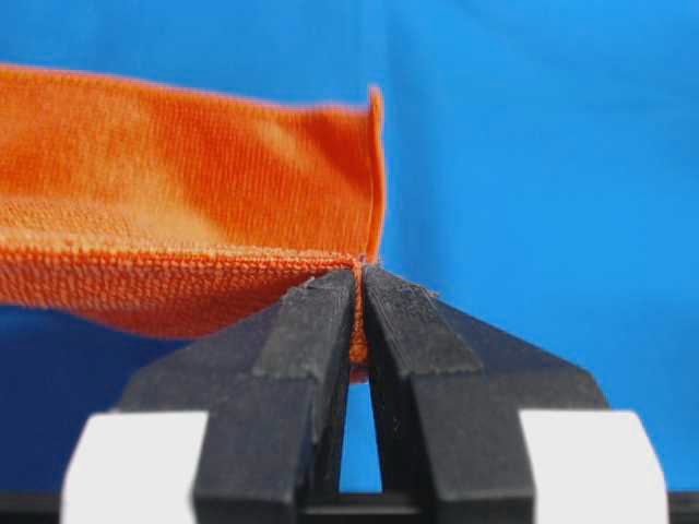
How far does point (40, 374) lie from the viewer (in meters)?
0.212

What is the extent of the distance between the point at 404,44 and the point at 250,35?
0.193 feet

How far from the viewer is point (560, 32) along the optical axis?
0.913 feet

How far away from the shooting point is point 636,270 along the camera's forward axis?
0.804 feet

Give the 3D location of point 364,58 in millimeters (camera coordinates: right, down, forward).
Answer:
(10, -75, 263)

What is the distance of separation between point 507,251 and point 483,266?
0.011 meters

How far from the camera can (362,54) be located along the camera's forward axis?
0.864 ft

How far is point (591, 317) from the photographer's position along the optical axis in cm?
23.6

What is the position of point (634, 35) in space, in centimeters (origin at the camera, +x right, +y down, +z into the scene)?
(12.1, -9.1, 28.2)

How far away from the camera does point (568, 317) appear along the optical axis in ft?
0.771

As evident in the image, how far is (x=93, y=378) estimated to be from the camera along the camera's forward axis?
0.699ft

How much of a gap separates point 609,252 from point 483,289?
51 mm

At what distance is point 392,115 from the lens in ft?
0.836

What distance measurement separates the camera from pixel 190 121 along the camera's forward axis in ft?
0.744

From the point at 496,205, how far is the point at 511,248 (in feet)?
0.055

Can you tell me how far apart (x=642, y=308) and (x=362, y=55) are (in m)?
0.137

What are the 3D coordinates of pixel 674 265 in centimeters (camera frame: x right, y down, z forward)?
(12.1, 0.3, 24.8)

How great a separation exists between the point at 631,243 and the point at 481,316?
65mm
